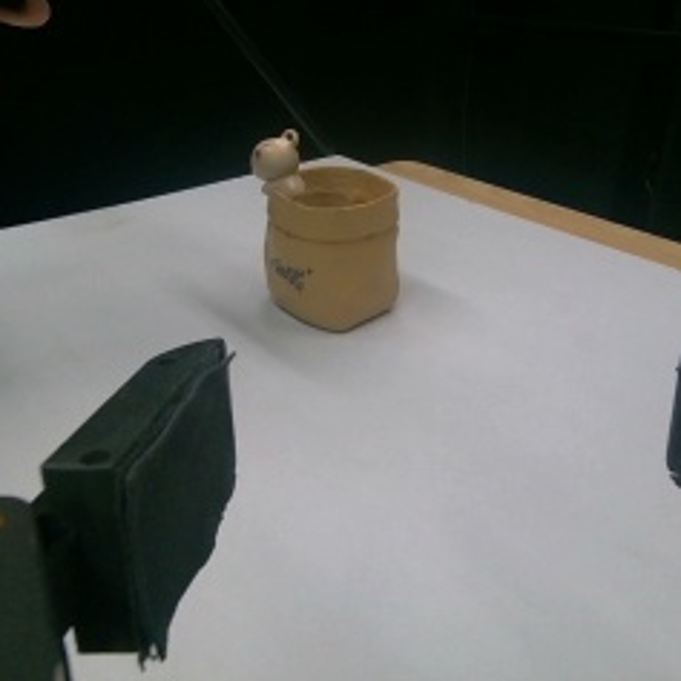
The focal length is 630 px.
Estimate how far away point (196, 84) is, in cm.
102.3
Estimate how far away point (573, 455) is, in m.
0.280
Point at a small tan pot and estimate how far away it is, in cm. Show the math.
Position in the image: (331, 231)
Endpoints: (265, 248), (395, 248)
Size in pixels = 395 − 265 = 130 px
Physical size ≈ 7.5 cm
Depth = focal length × physical size ÷ size in pixels = 630 × 7.5 ÷ 130 = 36.3 cm
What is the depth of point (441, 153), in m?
1.566
